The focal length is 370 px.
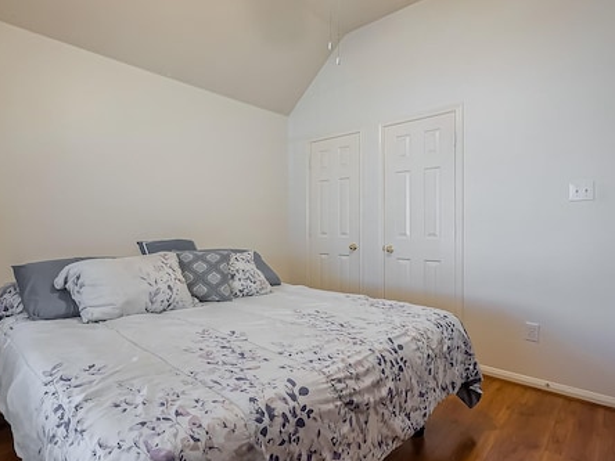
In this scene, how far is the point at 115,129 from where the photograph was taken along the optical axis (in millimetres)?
2643

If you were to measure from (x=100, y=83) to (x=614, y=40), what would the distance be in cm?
339

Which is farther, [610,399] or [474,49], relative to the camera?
[474,49]

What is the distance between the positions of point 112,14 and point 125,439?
8.81 feet

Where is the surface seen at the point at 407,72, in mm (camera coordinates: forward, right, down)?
(3244, 840, -1362)

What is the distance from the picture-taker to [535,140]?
106 inches

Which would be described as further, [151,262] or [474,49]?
[474,49]

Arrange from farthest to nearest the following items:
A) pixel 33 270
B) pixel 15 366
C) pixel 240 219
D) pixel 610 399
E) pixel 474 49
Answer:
1. pixel 240 219
2. pixel 474 49
3. pixel 610 399
4. pixel 33 270
5. pixel 15 366

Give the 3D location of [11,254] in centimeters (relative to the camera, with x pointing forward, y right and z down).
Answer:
(212, -187, 15)

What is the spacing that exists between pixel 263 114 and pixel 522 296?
112 inches

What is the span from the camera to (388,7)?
3.22 m

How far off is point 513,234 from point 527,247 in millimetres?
119

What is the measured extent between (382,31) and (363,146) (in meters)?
1.02

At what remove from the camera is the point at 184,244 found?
2.81 m

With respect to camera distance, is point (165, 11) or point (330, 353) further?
point (165, 11)

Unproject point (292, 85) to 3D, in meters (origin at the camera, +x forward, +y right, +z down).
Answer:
(3.82, -0.18, -1.53)

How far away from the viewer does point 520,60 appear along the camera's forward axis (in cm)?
275

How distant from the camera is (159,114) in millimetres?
2938

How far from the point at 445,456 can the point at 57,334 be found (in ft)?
6.22

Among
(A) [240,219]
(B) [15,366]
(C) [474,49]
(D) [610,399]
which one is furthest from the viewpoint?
(A) [240,219]

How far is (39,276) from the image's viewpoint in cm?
188

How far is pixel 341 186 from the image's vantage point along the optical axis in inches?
146

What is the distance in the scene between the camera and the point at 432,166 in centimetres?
312
